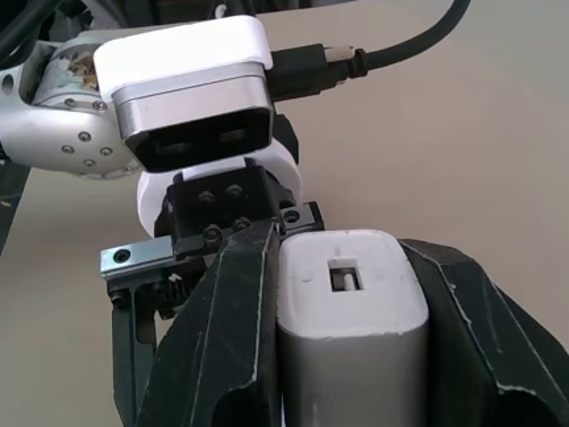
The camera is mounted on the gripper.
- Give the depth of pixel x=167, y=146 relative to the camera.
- About 14.9cm.
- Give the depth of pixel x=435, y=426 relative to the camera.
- About 7.4cm.
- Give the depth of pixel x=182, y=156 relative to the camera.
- About 15.8cm.
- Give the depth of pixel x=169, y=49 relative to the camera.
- About 13.5cm.
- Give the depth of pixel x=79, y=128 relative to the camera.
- About 23.2cm.
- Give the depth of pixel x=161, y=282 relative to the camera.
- About 17.3cm.
